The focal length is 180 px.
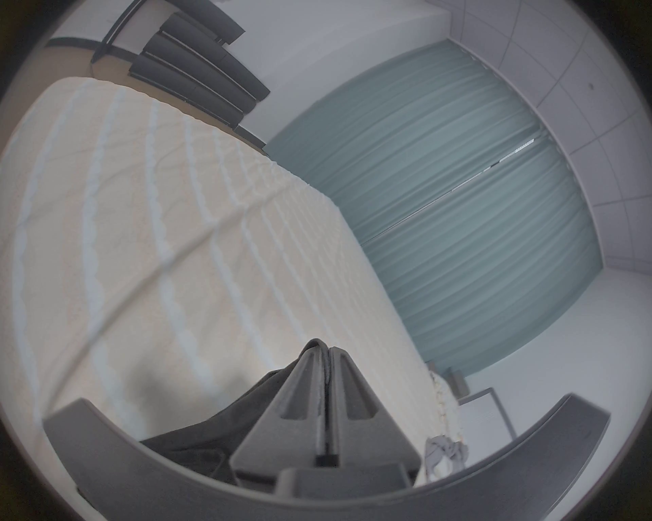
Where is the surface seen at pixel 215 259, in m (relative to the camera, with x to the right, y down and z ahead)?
(-0.137, -0.002, 0.197)

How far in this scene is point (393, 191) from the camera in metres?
1.406

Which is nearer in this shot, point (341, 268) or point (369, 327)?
point (369, 327)

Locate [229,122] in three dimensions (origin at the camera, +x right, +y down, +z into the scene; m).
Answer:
(-0.942, -1.353, 1.316)

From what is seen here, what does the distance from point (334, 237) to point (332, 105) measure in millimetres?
1706

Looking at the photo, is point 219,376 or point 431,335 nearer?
point 219,376

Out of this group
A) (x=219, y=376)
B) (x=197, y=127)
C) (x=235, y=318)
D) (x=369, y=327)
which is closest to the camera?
(x=219, y=376)

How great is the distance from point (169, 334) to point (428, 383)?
134.7 centimetres

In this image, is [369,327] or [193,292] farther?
[369,327]

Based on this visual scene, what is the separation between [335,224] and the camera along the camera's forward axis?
0.913 m

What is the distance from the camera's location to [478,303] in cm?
121.1

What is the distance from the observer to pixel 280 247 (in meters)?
0.340

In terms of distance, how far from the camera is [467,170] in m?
1.156

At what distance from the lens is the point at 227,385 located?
13.2 centimetres

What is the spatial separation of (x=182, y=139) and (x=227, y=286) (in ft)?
0.890

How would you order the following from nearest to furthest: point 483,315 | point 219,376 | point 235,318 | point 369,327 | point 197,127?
point 219,376 → point 235,318 → point 197,127 → point 369,327 → point 483,315

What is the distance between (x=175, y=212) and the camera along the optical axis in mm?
173

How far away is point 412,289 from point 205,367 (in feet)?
5.130

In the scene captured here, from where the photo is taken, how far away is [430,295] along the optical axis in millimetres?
1368

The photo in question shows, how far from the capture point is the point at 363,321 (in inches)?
20.27

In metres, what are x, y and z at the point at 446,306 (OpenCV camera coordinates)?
(1.055, 0.395, 1.320)

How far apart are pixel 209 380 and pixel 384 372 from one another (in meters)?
0.482

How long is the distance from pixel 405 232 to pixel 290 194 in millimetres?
1172
